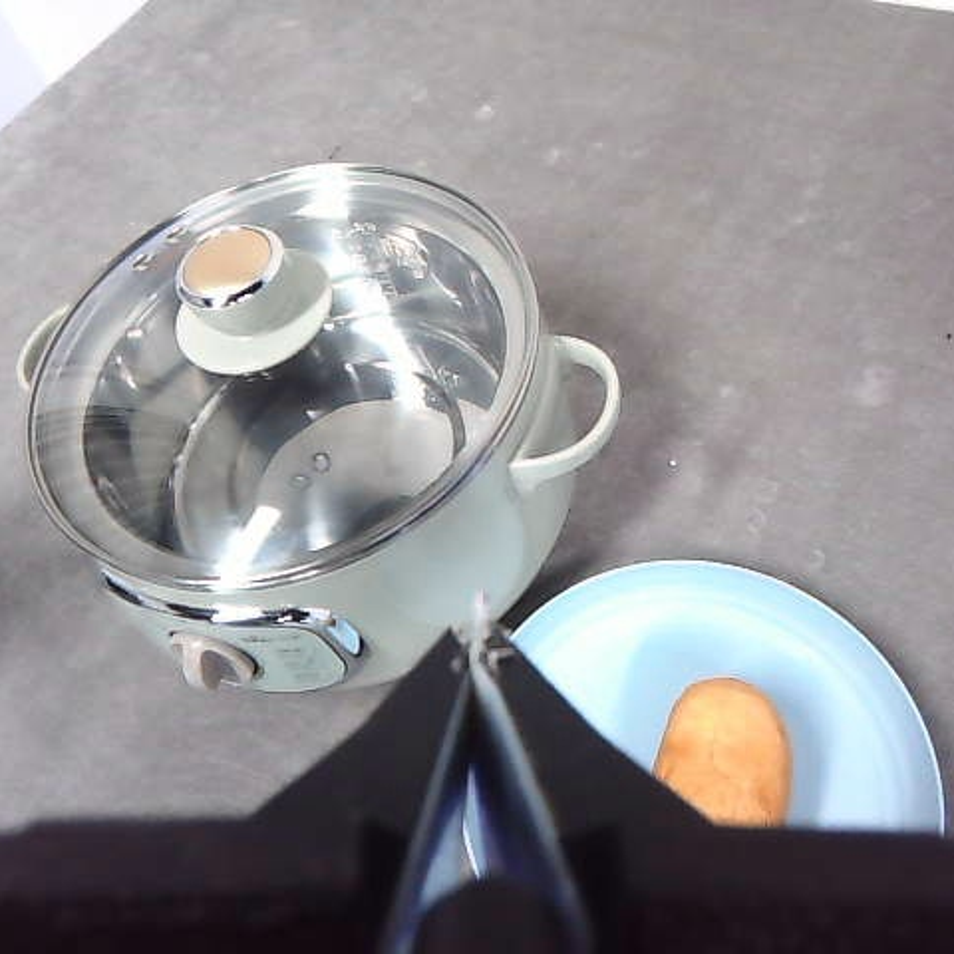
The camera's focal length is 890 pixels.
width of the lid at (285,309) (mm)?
Somewhere near 237 mm.
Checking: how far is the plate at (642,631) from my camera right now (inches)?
I'd estimate 17.1 in.
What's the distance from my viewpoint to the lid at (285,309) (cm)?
Depth: 37.2 cm.
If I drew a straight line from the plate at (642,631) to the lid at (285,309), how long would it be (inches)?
That's roughly 8.9 in.
